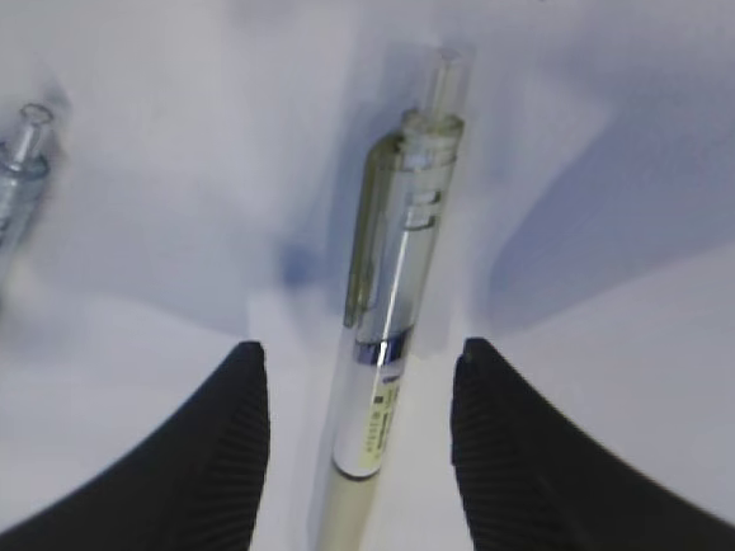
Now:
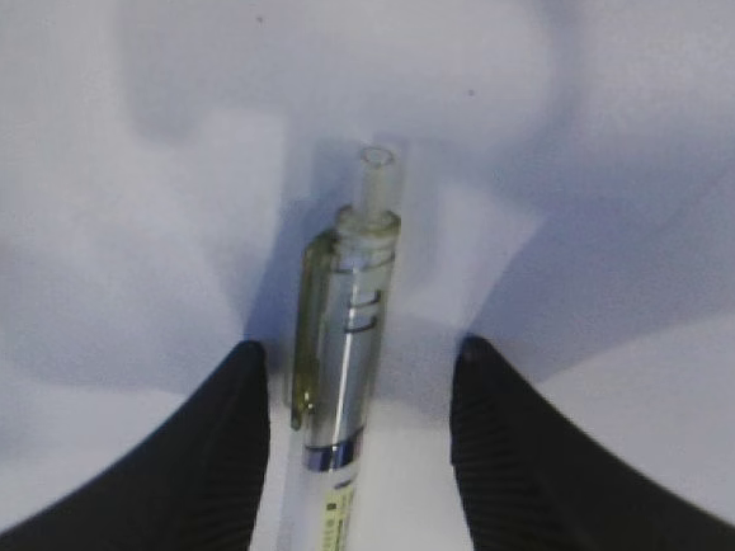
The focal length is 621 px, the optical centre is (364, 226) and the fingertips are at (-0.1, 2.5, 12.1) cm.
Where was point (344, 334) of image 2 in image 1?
[402, 232]
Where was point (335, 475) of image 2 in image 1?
[384, 369]
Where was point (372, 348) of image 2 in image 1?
[428, 246]
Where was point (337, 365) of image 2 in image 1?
[392, 261]
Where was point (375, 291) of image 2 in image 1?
[435, 191]
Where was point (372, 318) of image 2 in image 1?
[430, 217]
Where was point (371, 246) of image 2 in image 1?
[435, 146]
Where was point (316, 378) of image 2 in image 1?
[371, 278]
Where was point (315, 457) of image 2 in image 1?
[365, 352]
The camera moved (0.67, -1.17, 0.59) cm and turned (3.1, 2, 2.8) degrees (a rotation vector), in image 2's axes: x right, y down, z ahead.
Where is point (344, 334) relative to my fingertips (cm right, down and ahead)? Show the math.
In image 1: (402, 232)
Lens distortion: small
With the camera's turn undone = (402, 232) rotated by (-3.1, -2, -2.8) degrees = (381, 264)
Shift in y = 264 - 334 = -70 px
Pixels from centre = 264 - 226 = 38 px
Depth = (focal length * move down - pixels from centre * move ahead) / shift = (621 * (-1.17) - 38 * 0.59) / (-70) = (-726.57 - 22.42) / (-70) = -748.99 / (-70) = 10.7 cm
Right of the camera = (x - centre x) * depth / focal length = (344 - 364) * 10.7 / 621 = -0.3 cm
Down from the camera = (y - centre y) * depth / focal length = (334 - 226) * 10.7 / 621 = 1.9 cm
From the fingertips = (right, down, depth) - fingertips = (-0.3, 1.9, 10.7) - (-0.1, 2.5, 12.1) = (-0.2, -0.6, -1.4) cm
Between the fingers? maybe
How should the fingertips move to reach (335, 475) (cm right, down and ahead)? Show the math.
In image 1: (384, 369)
Lens distortion: small
With the camera's turn undone = (384, 369) rotated by (-3.1, -2, -2.8) degrees = (370, 404)
Shift in y = 404 - 475 = -71 px
Pixels from centre = 404 - 226 = 178 px
Depth = (focal length * move down - pixels from centre * move ahead) / shift = (621 * (-1.17) - 178 * 0.59) / (-71) = (-726.57 - 105.02) / (-71) = -831.59 / (-71) = 11.7 cm
Right of the camera = (x - centre x) * depth / focal length = (335 - 364) * 11.7 / 621 = -0.5 cm
Down from the camera = (y - centre y) * depth / focal length = (475 - 226) * 11.7 / 621 = 4.7 cm
From the fingertips = (right, down, depth) - fingertips = (-0.5, 4.7, 11.7) - (-0.1, 2.5, 12.1) = (-0.4, 2.2, -0.4) cm
Between the fingers? maybe
